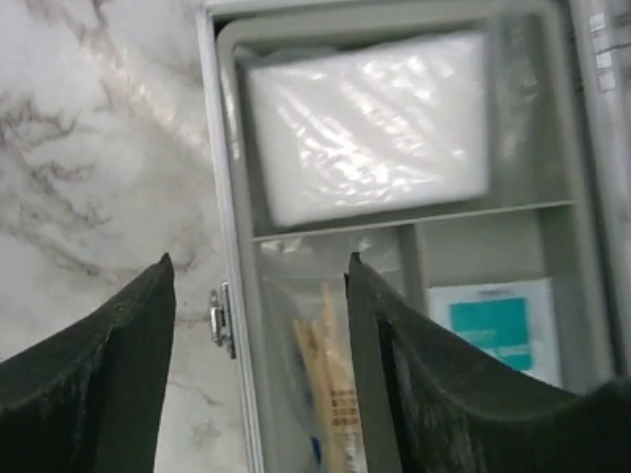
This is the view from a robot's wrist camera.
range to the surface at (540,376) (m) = 0.282
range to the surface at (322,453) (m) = 0.267
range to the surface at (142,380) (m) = 0.114
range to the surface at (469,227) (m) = 0.283
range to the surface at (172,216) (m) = 0.351
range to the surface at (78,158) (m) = 0.345
